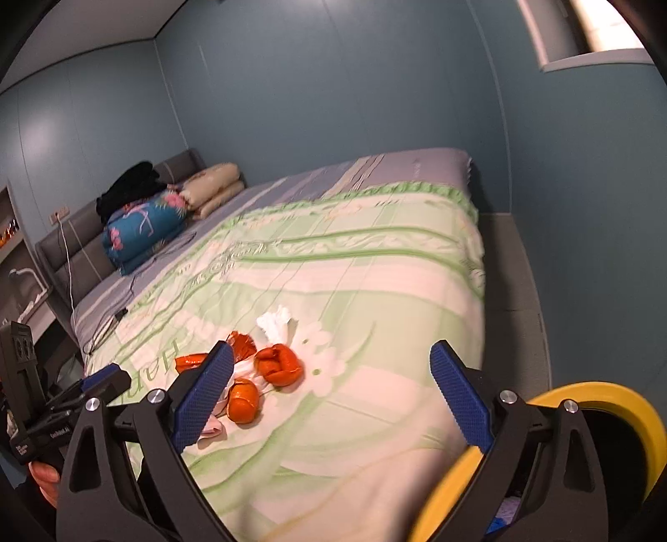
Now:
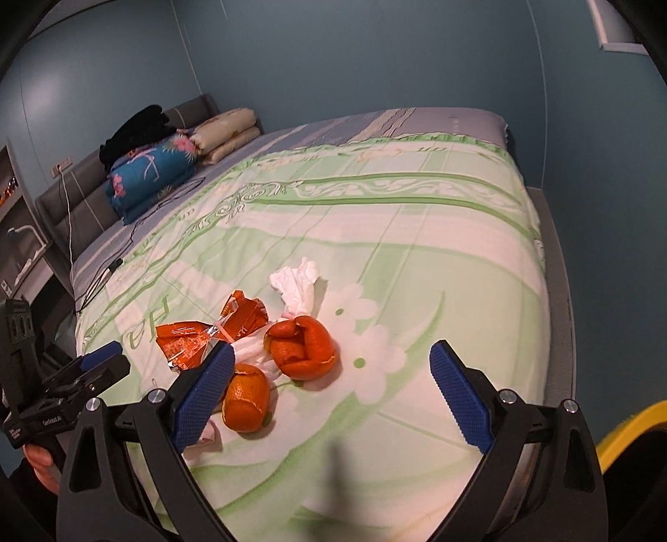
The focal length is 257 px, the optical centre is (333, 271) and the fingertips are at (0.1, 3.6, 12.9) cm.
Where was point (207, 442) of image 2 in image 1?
[216, 433]
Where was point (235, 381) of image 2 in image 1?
[235, 388]
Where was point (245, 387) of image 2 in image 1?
[242, 391]
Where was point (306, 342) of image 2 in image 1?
[280, 359]
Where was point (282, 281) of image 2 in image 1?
[265, 322]
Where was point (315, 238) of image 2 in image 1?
[290, 289]
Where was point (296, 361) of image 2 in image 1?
[274, 372]
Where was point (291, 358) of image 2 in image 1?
[271, 371]
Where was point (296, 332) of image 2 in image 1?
[274, 354]
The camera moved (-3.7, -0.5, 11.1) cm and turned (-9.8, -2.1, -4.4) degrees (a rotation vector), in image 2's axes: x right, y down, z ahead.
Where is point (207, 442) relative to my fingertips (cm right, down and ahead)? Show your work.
Same point in image 1: (216, 433)
Lens distortion: large, but it has little effect on this depth
Corrected for the turn = (216, 433) rotated by (9.8, 2.1, 4.4) degrees = (227, 367)
Shift in y = 367 - 442 = -75 px
Pixels from centre = 367 - 271 = 96 px
Depth = (focal length * move down - pixels from centre * move ahead) / shift = (257 * (-0.5) - 96 * 11.1) / (-75) = (-128.5 - 1065.6) / (-75) = -1194.1 / (-75) = 15.9 cm
Right of the camera: about -10.4 cm
Down from the camera: about 14.2 cm
Offset = (right, down, depth) - fingertips = (-10.4, 14.2, 15.9) - (0.1, 3.6, 12.9) = (-10.5, 10.6, 3.0) cm
Between the fingers? no
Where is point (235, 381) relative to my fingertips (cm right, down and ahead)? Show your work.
Same point in image 1: (235, 388)
Lens distortion: too large to triangulate
Estimated depth: about 18.3 cm
Right of the camera: about -7.9 cm
Down from the camera: about 8.9 cm
Offset = (right, down, depth) - fingertips = (-7.9, 8.9, 18.3) - (0.1, 3.6, 12.9) = (-8.0, 5.3, 5.4) cm
Between the fingers? no
